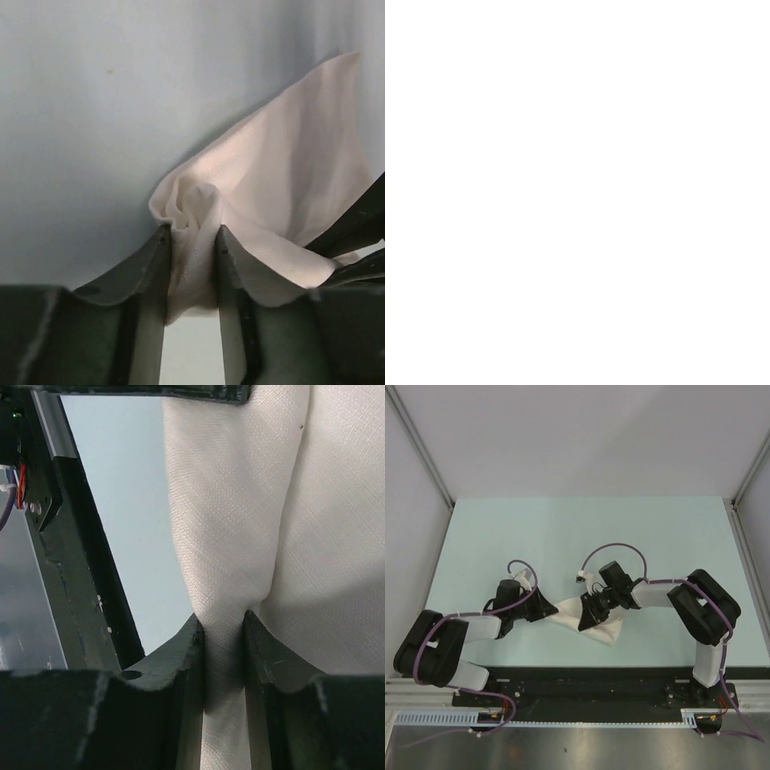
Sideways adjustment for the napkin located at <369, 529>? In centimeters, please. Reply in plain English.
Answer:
Best guess: 5.1 centimeters right.
